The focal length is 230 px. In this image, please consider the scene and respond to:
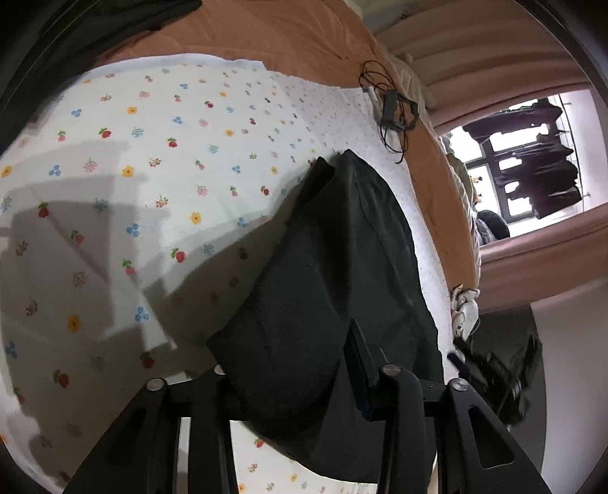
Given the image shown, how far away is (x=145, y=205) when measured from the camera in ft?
0.314

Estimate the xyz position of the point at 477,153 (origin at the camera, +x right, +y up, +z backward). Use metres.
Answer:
(1.780, 1.139, -1.727)

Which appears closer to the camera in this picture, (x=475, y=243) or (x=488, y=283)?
(x=475, y=243)

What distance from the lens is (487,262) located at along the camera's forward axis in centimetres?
139.1

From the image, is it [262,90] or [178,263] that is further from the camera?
[262,90]

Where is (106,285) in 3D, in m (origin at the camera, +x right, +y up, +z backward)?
(-0.087, -0.010, -0.075)

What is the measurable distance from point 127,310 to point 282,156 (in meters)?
0.174

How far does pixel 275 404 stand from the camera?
78 millimetres

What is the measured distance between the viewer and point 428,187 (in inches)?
27.70

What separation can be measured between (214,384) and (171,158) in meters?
0.121

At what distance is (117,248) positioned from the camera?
81 mm

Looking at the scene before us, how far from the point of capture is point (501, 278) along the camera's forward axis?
1.404 meters

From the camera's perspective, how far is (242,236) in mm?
144

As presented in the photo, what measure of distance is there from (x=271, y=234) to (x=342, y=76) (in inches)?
21.00

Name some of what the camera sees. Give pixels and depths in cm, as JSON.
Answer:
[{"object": "white flowered sheet", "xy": [151, 171], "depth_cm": 10.0}]

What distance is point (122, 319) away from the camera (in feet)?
0.254

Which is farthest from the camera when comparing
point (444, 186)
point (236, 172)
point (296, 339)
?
point (444, 186)

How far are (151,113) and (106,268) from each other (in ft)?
0.326
